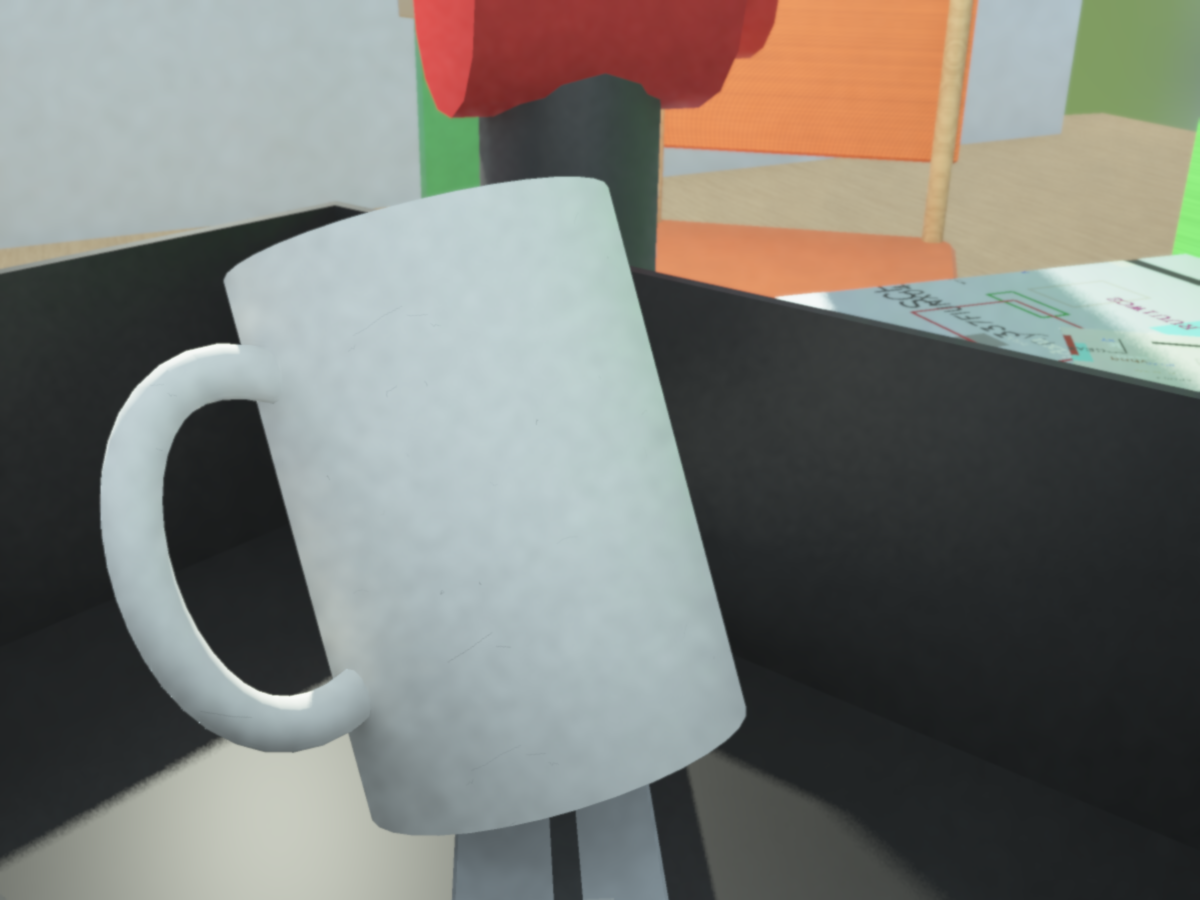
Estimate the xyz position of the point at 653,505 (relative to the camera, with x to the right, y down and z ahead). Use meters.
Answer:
(0.010, 0.010, 0.234)

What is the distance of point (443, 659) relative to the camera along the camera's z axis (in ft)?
0.724

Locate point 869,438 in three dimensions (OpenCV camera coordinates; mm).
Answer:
(74, -3, 342)

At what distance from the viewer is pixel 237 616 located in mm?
415

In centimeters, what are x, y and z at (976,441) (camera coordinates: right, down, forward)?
(9.7, -0.2, 32.2)

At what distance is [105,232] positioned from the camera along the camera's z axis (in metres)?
3.468

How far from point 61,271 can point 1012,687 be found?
0.302m

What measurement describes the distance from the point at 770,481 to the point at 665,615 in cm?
14.4

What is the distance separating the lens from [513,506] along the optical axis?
0.219 meters

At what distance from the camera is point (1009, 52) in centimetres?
505.1

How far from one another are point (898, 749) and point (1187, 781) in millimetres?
75

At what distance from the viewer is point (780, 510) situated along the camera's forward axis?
36.9 centimetres

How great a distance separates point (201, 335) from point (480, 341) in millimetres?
236

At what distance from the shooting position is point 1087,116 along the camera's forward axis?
585.4cm

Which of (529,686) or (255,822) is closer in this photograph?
(529,686)

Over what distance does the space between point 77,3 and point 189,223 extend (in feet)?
2.092

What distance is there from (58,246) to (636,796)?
11.437 ft

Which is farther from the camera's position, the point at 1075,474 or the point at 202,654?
the point at 1075,474

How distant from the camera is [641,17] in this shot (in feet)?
1.412

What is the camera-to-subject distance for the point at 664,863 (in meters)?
0.310
